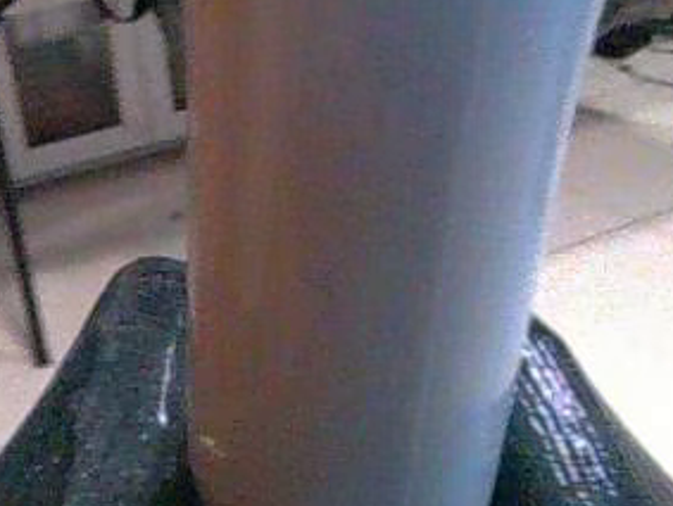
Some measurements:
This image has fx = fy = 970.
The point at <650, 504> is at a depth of 65 mm.
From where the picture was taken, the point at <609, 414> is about 71 mm away.
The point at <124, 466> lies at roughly 59 mm from the camera.
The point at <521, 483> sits 66 mm from the camera.
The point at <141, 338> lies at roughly 69 mm from the camera.
